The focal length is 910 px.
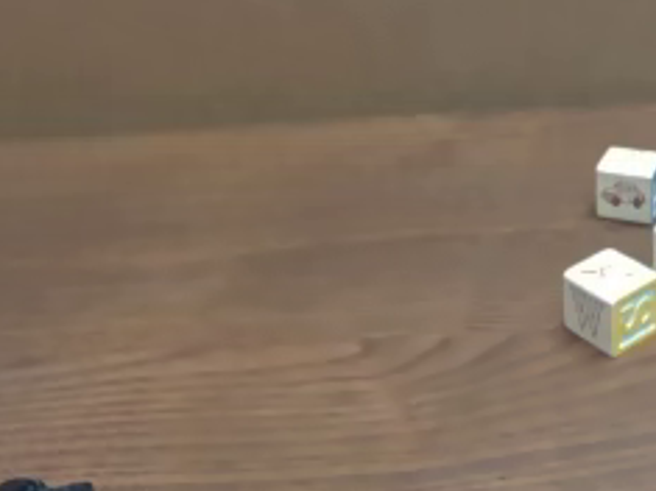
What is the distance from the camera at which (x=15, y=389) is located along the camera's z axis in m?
0.43

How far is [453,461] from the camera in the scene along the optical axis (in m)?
0.34

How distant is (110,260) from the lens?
51.6cm

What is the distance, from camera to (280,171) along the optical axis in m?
0.58

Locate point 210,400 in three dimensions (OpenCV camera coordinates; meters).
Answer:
(-0.046, 0.064, 0.397)

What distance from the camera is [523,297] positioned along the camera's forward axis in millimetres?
420

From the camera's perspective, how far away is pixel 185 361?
42.5 centimetres

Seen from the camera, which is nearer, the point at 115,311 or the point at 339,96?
the point at 115,311

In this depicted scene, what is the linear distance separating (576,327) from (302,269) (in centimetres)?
15.2

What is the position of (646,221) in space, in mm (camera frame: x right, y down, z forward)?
(166, -12, 454)

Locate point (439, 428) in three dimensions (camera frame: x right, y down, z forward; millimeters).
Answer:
(44, 72, 356)

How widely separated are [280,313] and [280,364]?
0.04 metres

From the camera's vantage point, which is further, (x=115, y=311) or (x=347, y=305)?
(x=115, y=311)

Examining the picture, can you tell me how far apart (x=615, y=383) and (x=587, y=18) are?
319mm

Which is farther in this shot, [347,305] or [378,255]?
[378,255]

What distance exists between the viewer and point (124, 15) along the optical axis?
2.217 feet

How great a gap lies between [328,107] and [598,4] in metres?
0.21

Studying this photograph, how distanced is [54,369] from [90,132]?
33.7cm

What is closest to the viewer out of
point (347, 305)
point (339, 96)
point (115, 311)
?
point (347, 305)

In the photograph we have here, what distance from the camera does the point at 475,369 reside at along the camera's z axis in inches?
15.05

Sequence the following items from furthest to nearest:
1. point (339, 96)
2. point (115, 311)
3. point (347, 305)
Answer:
point (339, 96), point (115, 311), point (347, 305)

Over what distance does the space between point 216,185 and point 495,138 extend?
176 millimetres

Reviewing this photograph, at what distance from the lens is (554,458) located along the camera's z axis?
329mm
